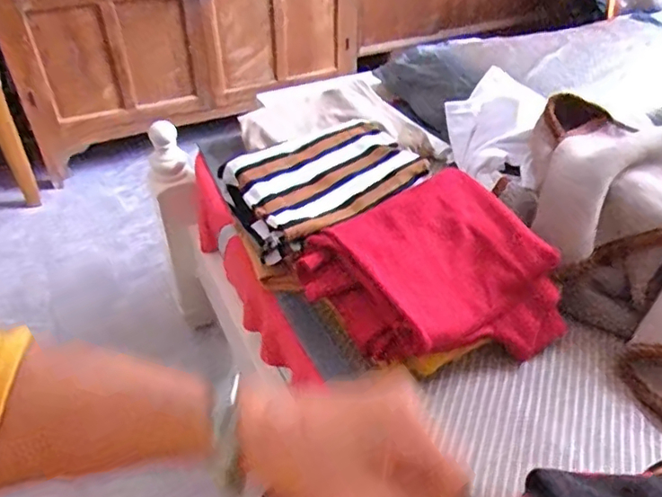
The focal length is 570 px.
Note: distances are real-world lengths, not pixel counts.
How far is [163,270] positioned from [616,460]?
109.7 centimetres

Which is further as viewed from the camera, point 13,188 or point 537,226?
point 13,188

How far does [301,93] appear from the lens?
3.301ft

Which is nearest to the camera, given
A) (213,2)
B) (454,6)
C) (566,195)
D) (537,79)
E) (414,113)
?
(566,195)

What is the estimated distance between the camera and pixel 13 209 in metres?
1.481

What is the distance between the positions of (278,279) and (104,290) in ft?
2.657

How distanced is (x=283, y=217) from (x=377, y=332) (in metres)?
0.188

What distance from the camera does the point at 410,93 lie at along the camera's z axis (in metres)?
1.092

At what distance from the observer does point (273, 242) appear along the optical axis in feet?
2.325

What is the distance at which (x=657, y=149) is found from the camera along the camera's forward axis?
692mm

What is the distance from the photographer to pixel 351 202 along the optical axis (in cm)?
73.5

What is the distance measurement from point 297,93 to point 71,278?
30.63 inches

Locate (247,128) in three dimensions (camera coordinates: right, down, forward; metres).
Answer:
(-0.137, -0.197, 0.949)

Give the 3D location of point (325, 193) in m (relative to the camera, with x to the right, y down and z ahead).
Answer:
(-0.007, -0.071, 0.747)

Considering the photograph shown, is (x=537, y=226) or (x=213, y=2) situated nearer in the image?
(x=537, y=226)

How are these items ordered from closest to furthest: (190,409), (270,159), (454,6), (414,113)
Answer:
(190,409) < (270,159) < (414,113) < (454,6)

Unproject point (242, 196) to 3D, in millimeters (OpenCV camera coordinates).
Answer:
(-113, -66, 733)

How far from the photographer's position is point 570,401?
620mm

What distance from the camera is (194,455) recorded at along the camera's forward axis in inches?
12.04

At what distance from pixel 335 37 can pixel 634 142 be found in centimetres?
118.4

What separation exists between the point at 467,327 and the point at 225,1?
1138mm

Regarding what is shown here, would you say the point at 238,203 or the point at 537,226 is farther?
the point at 238,203

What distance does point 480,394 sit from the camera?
625 millimetres
